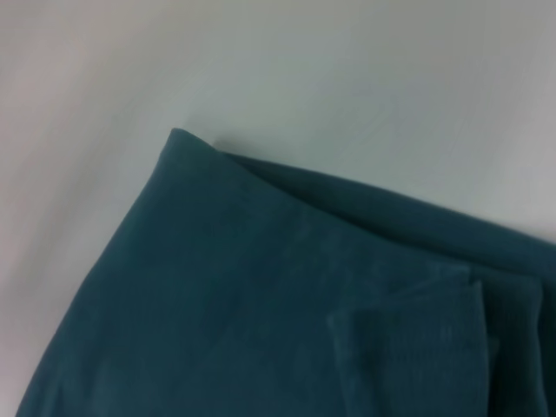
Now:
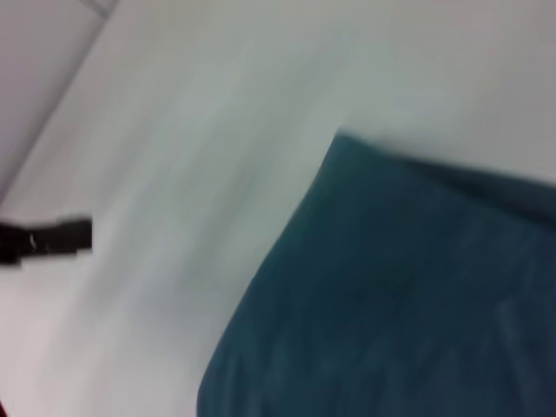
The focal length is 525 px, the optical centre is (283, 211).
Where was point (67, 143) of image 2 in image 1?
out of view
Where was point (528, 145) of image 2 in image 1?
[357, 156]
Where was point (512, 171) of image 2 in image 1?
[343, 181]
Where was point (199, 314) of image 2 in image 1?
[25, 338]
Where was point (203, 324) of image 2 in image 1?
[29, 349]
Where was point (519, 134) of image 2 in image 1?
[350, 145]
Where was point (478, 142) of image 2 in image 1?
[313, 152]
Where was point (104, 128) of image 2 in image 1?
out of view
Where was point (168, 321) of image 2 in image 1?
out of view
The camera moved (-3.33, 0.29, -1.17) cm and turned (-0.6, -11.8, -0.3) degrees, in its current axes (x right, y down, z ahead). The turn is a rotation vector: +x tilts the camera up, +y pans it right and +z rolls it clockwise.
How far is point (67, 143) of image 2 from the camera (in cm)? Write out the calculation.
Match in image 1: out of view, so can't triangulate
Estimated depth ≈ 61.5 cm
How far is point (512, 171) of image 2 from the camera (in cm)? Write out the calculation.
Match in image 1: (343, 181)
Lens distortion: small
With the camera's turn undone = (343, 181) rotated by (0.6, 11.8, 0.3) degrees = (457, 175)
Disparity in x = 457 - 512 = -55 px
Pixels from centre = 457 - 283 = 174 px
Depth = (focal length * move right - pixels from centre * move ahead) / disparity = (525 * (-3.33) - 174 * (-1.17)) / (-55) = (-1748.25 - (-203.58)) / (-55) = -1544.67 / (-55) = 28.1 cm
